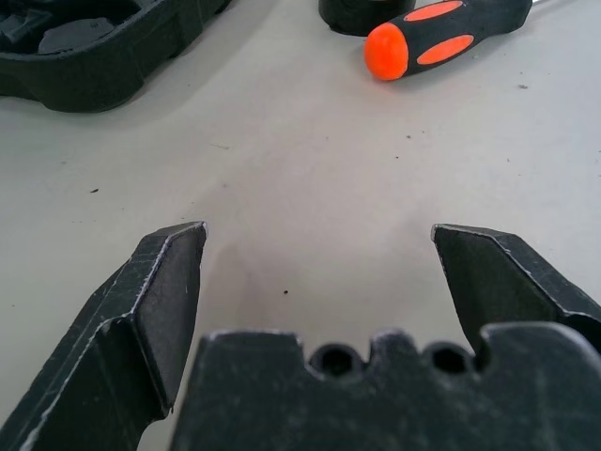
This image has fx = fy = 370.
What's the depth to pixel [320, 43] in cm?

18.6 cm.

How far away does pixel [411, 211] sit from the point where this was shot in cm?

13.0 cm.

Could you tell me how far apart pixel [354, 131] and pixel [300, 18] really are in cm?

8.7 cm.

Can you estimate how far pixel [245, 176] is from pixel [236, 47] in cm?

8.3 cm.

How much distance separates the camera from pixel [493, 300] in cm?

7.6 cm.

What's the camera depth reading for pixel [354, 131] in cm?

15.4 cm.

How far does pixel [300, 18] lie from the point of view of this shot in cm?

19.9 cm.

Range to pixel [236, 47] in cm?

18.6 cm.

